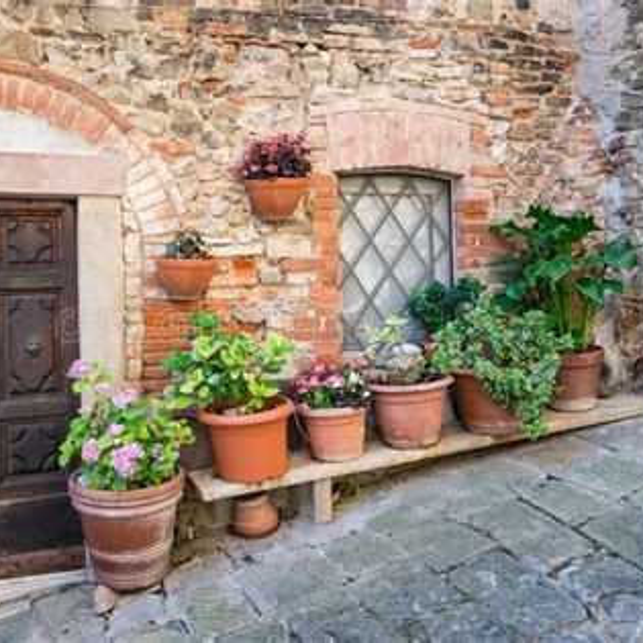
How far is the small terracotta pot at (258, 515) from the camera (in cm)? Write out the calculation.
Endpoints: (231, 515), (279, 515)
Physical size ~ 26.6 cm
Size in the image = 279 - 231 = 48 px
Focal length ~ 590 px
Depth = focal length * physical size / size in the image = 590 * 26.6 / 48 = 327.0 cm
